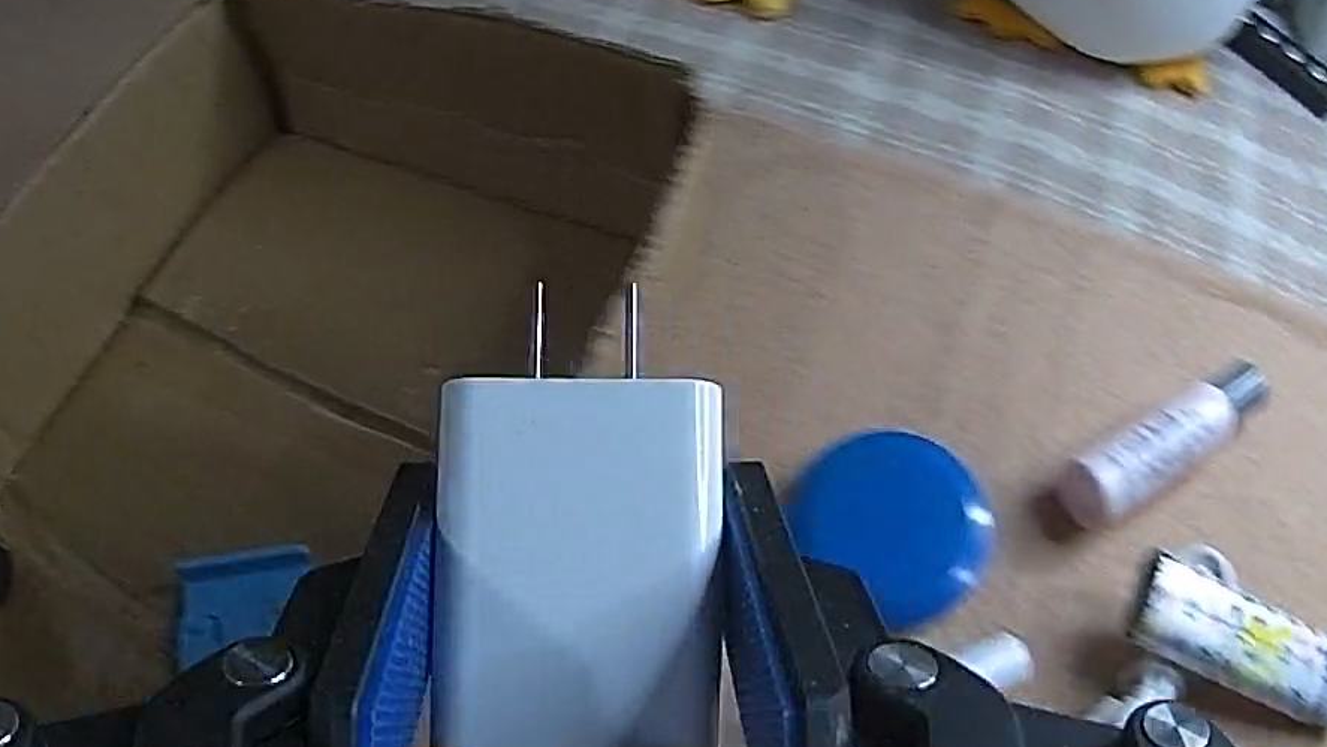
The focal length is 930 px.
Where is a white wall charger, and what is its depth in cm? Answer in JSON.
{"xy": [576, 599], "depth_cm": 10.2}
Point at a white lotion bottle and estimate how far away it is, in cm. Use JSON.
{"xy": [1158, 451], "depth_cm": 19.4}
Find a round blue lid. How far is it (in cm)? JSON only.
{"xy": [884, 505], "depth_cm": 20.2}
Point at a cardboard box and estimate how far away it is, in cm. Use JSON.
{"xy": [202, 336], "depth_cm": 25.9}
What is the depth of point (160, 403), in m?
0.25
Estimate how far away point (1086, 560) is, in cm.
19.8
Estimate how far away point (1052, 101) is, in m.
0.30
